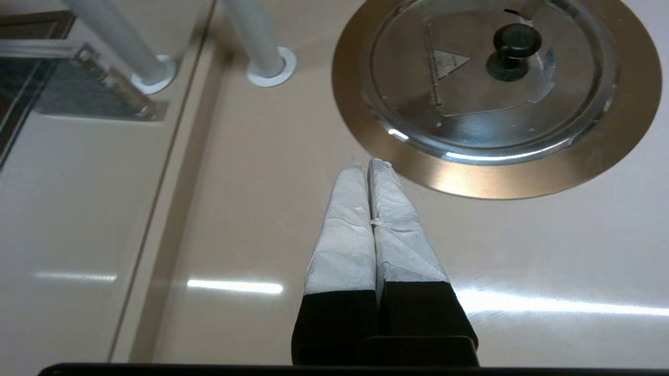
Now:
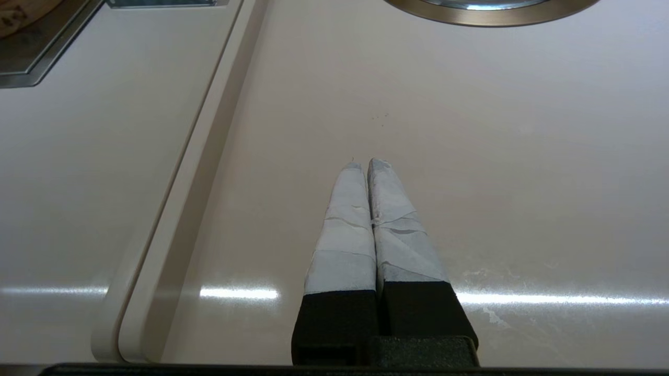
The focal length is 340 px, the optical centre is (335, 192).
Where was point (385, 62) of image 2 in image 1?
hidden
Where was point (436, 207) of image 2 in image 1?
out of view
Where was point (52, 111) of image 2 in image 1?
out of view
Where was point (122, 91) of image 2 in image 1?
[47, 270]
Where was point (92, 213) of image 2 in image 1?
out of view
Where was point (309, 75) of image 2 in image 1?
[246, 272]
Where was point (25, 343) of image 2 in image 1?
out of view
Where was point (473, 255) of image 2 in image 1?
out of view
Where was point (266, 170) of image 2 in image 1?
out of view
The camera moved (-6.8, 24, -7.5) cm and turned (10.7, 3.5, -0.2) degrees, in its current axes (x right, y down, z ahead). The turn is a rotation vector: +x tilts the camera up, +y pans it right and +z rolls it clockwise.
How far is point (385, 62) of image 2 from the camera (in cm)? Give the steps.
Same point in image 1: hidden, so can't triangulate
Depth by eye ≈ 34.6 cm
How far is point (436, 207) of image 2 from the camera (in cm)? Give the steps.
Same point in image 1: out of view, so can't triangulate
Depth by eye ≈ 24.6 cm
